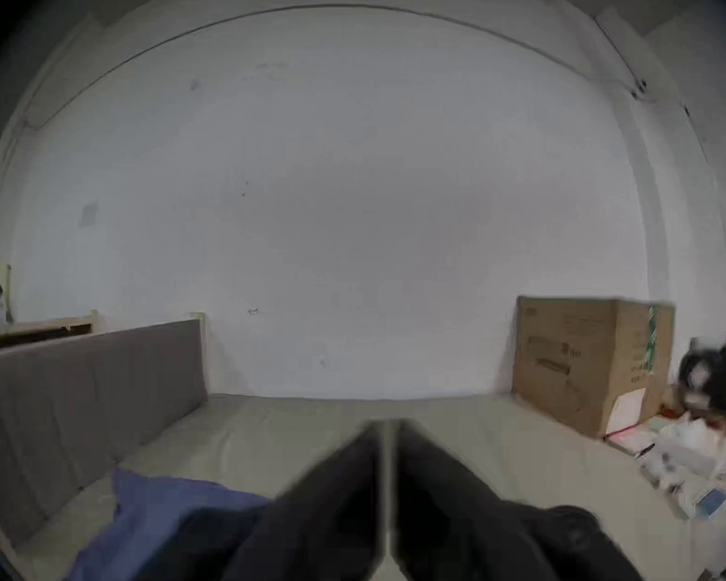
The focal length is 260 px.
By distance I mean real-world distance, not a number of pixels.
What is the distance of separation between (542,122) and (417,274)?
1338 mm

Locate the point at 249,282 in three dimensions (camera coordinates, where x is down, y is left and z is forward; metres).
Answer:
(-0.043, 0.509, 1.109)

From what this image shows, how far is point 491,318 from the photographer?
3.744ft

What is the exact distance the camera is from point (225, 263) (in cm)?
110.7

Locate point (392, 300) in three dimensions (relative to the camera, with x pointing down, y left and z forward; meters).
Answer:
(0.042, -0.128, 1.127)

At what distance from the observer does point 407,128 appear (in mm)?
1158

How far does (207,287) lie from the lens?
109.9cm

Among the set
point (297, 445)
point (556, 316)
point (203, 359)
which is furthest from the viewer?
point (203, 359)

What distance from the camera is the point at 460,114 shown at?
1.169 metres

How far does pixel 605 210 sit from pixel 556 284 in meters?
0.745

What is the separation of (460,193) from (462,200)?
3.6cm

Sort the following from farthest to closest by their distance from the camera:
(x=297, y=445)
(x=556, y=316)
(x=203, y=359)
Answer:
1. (x=203, y=359)
2. (x=556, y=316)
3. (x=297, y=445)

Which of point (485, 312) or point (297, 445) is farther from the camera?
point (485, 312)

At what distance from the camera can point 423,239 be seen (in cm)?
114.1

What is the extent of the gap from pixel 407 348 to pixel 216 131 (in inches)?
59.61

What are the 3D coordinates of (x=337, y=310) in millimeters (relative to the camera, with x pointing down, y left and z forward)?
(85, 112, 1118)

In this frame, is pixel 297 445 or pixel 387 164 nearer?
pixel 297 445

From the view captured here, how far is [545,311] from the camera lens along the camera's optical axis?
0.931 metres

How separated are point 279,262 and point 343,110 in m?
0.843

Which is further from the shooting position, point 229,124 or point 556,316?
point 229,124

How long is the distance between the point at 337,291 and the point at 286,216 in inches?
16.13

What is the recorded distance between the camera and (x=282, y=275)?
111.5 centimetres

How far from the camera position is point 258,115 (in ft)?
3.744
